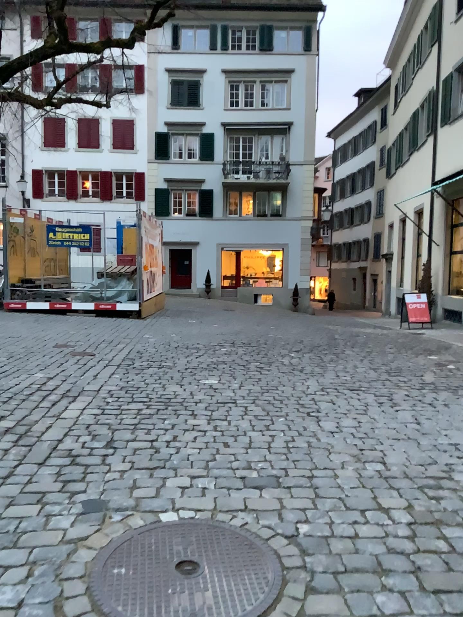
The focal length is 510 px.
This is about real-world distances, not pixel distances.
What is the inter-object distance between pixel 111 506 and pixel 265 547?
2.71ft

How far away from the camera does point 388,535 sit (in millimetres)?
2348

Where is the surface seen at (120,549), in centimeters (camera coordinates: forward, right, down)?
(217, -47, 105)

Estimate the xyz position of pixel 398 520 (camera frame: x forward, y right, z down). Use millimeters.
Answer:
(2488, 815, 1066)

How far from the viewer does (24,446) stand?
337 centimetres

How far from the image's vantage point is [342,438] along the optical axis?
3695 millimetres

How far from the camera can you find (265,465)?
3143 millimetres

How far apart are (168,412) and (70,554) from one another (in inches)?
83.2

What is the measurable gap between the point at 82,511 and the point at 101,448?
2.84 feet

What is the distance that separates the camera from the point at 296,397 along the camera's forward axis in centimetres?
482

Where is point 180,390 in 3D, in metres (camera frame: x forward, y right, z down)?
(4.95, -0.48, 0.86)

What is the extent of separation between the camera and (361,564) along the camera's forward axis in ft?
6.93

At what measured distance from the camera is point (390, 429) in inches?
155

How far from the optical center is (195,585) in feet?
6.37

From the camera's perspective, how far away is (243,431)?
3.81 m

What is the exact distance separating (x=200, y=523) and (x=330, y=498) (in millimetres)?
736
